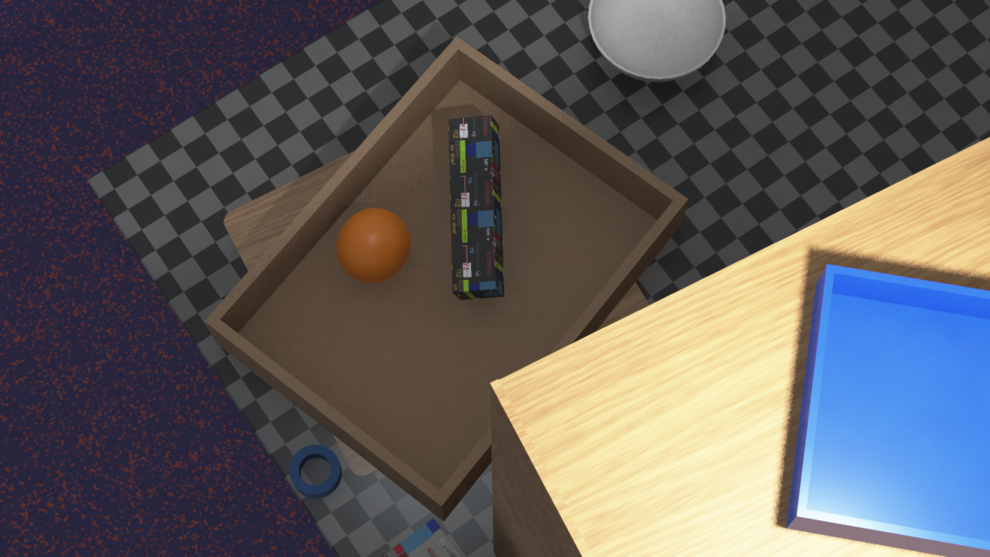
What's the distance from my viewpoint to the spot at (364, 5)?
2.67 m.

How far into the scene is the box at (476, 208), counting from the camera?
1.68 m.

I'm checking: the bowl at (657, 35) further than 4 m from the camera? (Y/N)
N.

If you stretched a string from the bowl at (657, 35) straight to the box at (476, 208), how long would it be?
0.31 m.

Camera-wise, the spot at (452, 44) or the spot at (204, 369), which is closer?
The spot at (452, 44).

Depth to the spot at (392, 365), please.
1.69 m.

how far away is the spot at (930, 159) from the camera in this shot
1.76 m.

